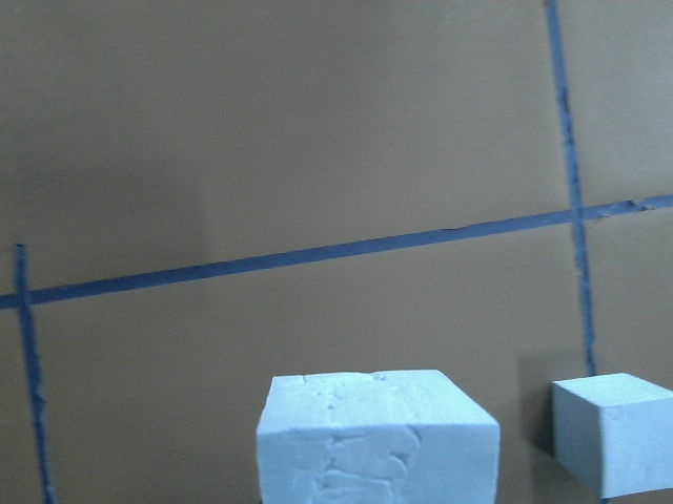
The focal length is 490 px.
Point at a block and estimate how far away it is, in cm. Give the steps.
Position in the image: (384, 436)
Edges: (257, 436), (498, 436)
Apparent size = 498 - 257 = 241 px
Actual size: about 6.8 cm
Distance = focal length * actual size / apparent size = 490 * 6.8 / 241 = 13.8 cm
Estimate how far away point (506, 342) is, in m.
0.370
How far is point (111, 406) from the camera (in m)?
0.334
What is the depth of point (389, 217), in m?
0.357
